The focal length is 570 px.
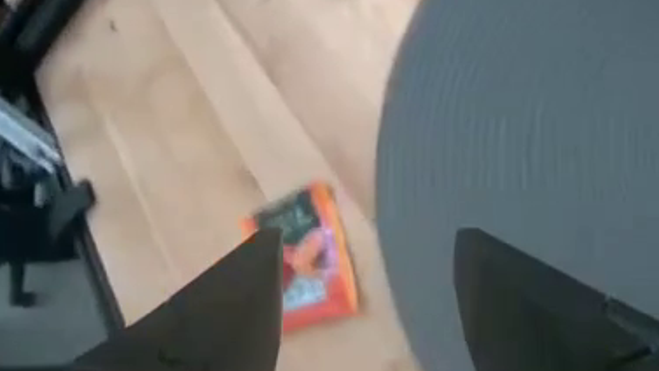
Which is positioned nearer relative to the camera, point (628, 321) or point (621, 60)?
point (628, 321)

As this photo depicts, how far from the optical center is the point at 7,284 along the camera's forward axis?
2.043 meters

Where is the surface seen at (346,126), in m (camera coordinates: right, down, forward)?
(0.010, -0.034, 0.323)

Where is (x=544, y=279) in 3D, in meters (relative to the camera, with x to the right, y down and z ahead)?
(0.031, 0.014, 0.083)

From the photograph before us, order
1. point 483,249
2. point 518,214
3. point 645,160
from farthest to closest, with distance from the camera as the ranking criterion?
1. point 518,214
2. point 645,160
3. point 483,249

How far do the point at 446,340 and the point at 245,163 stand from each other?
0.545 ft

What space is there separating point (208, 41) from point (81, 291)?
214mm

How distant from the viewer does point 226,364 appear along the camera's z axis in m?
0.065

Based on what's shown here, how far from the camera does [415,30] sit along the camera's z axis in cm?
30.6

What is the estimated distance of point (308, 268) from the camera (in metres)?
0.319

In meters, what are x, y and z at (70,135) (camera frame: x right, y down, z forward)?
(-0.222, -0.043, 0.481)

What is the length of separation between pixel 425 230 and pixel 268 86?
0.472 ft

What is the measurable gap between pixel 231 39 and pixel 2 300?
2.061 metres

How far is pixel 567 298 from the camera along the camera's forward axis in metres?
0.077

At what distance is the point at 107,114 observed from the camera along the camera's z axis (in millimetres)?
455

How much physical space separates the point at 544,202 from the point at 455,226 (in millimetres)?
43

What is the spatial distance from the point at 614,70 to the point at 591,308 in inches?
8.15

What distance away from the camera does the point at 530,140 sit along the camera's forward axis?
26.3cm

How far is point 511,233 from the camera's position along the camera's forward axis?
262 millimetres

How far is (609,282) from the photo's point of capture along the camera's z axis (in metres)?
0.238

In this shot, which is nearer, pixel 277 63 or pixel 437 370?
pixel 437 370

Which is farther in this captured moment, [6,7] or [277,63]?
[6,7]

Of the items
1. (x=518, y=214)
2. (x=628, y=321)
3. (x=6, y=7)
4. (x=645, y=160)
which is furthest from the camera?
(x=6, y=7)
